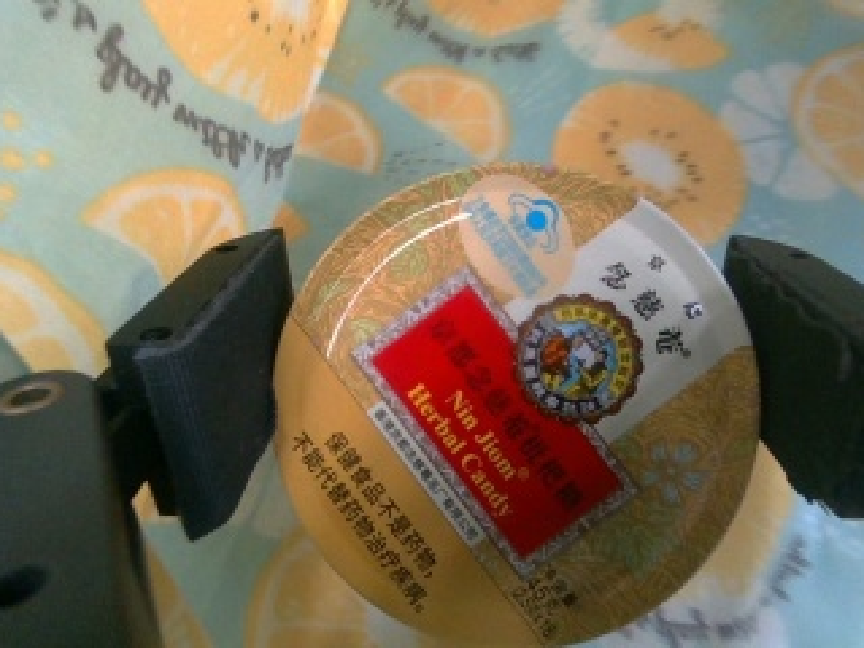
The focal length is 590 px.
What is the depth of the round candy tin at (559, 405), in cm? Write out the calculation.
Real size ≈ 6.3 cm
Edges: (279, 405), (757, 405)
Apparent size = 757 - 279 = 478 px
Distance = focal length × real size / apparent size = 590 × 6.3 / 478 = 7.8 cm
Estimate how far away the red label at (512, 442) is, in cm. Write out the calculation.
Real size ≈ 3.2 cm
Edges: (420, 323), (573, 522)
Apparent size = √((573 - 420)² + (522 - 323)²) = 251 px
Distance = focal length × real size / apparent size = 590 × 3.2 / 251 = 7.5 cm
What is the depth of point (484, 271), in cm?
7.5
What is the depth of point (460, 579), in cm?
7.6
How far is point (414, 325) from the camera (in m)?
0.076
